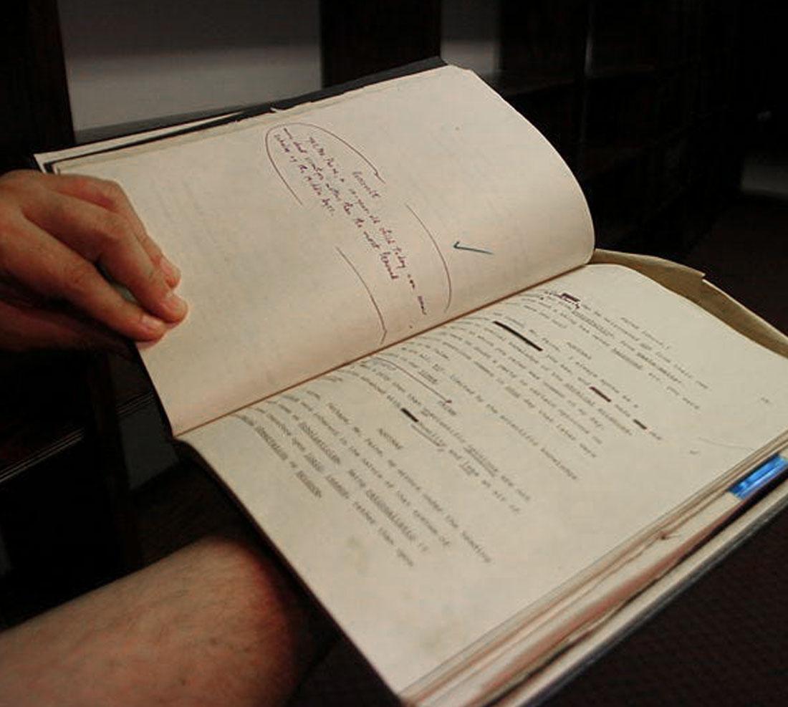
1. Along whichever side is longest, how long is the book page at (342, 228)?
0.260 metres.
